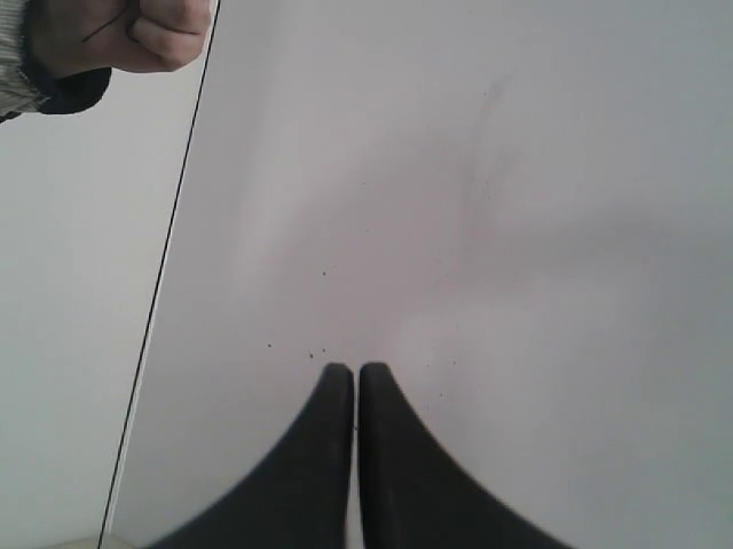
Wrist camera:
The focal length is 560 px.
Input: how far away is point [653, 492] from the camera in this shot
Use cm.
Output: ~67.5 cm
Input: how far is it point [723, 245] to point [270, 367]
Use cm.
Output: ~70.8 cm
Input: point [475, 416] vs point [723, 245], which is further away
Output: point [475, 416]
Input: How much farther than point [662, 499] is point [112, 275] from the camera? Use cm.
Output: ~39.3 cm
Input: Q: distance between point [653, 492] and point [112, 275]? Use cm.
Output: ~93.1 cm
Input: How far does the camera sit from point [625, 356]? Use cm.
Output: ~72.6 cm
